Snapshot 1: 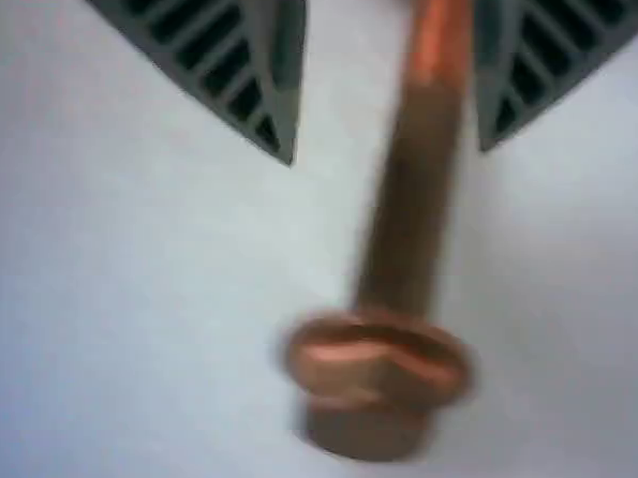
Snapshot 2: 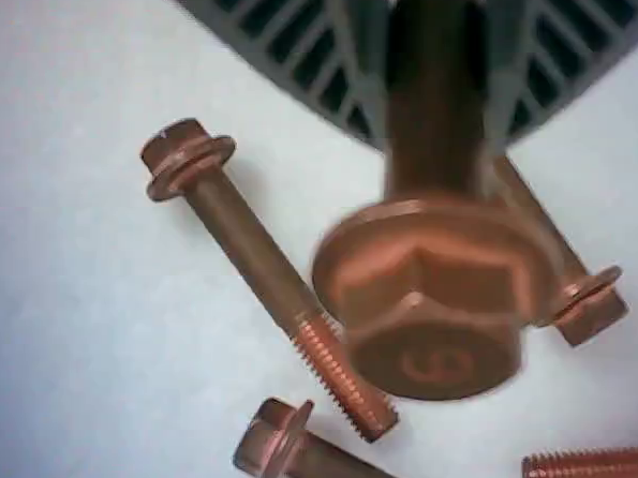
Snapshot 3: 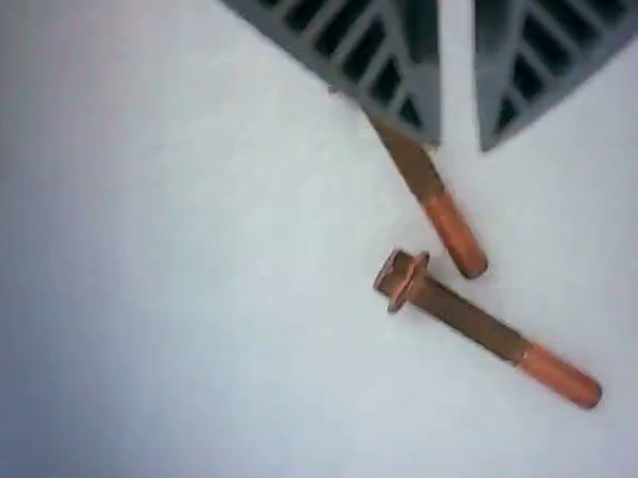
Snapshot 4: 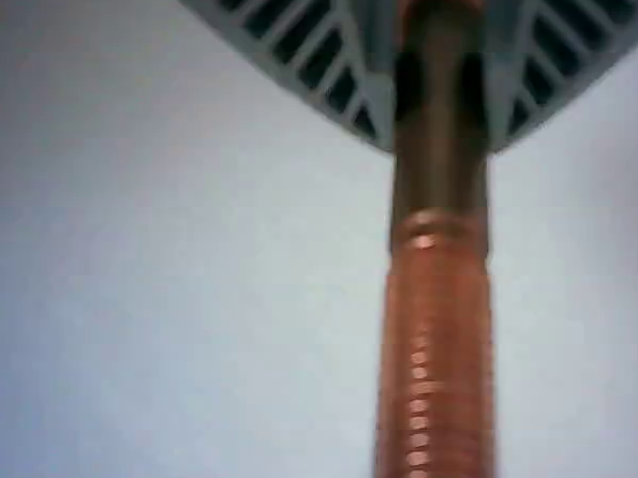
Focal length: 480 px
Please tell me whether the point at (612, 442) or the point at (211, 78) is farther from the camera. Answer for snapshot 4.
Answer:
the point at (612, 442)
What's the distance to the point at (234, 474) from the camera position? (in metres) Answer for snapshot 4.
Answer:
0.254m
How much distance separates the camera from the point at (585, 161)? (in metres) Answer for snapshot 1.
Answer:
0.145m
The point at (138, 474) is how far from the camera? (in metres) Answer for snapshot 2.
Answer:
0.257m
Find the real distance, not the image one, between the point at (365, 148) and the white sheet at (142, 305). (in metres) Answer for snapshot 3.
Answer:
0.182m
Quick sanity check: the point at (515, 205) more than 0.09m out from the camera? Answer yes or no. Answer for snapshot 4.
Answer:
yes
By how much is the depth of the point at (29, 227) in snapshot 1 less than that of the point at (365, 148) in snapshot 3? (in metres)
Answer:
0.174m
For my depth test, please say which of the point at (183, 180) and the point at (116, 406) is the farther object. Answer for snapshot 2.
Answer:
the point at (116, 406)
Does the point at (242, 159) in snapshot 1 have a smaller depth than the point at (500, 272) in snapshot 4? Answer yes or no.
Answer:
yes
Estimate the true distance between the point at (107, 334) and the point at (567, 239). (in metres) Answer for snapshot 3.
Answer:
0.301m
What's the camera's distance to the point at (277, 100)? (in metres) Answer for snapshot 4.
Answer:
0.175m
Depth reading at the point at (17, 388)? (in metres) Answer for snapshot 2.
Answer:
0.257m
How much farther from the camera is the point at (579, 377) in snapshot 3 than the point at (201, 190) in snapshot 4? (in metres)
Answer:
0.087m
